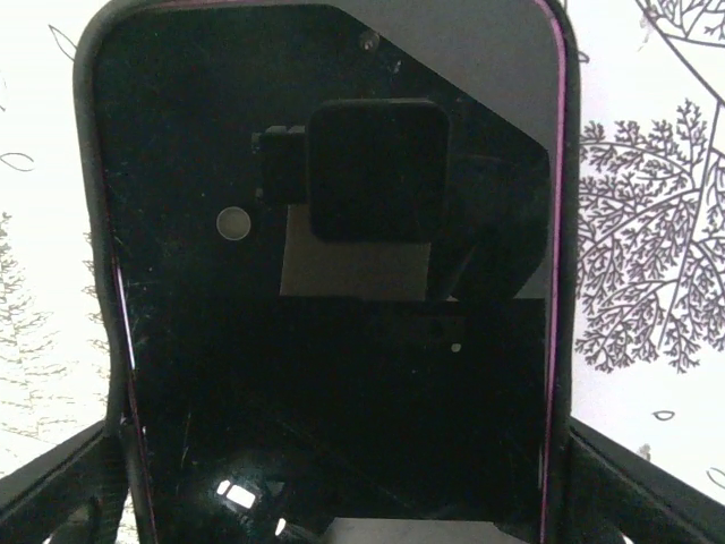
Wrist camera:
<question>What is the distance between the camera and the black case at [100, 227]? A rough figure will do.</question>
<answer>83 mm</answer>
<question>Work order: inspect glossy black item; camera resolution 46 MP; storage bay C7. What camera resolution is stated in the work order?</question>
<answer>The work order states a camera resolution of 46 MP.</answer>
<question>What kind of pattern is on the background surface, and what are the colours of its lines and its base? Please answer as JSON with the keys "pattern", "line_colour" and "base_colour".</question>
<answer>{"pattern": "branching plants and leaves", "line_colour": "black", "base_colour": "white"}</answer>
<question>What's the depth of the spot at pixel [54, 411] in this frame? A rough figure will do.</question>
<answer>91 mm</answer>
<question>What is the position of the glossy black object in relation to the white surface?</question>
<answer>The glossy black object is in front of the white surface, covering the middle of it.</answer>
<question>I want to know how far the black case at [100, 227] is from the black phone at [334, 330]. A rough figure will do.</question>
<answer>45 mm</answer>
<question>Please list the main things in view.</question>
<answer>Glossy black rounded object, dark gripper fingers, white patterned surface</answer>
